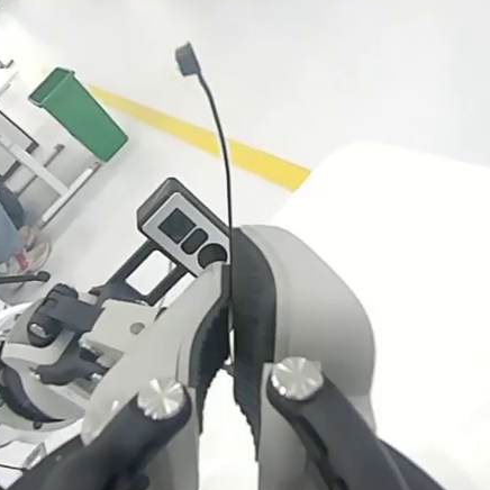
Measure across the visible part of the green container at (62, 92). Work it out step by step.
Actual size: about 49.8 cm
Edge pixels: (45, 80), (121, 146)
Size in pixels = sqrt((121 - 45)^2 + (146 - 80)^2) = 101 px
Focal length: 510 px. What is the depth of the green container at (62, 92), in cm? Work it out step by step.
Distance = focal length * actual size / size in pixels = 510 * 49.8 / 101 = 251.5 cm
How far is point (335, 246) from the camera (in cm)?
52.6
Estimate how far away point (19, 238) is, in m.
2.408
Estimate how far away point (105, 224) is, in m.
2.347
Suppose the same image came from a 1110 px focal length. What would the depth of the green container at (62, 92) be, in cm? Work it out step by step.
Distance = focal length * actual size / size in pixels = 1110 * 49.8 / 101 = 547.3 cm
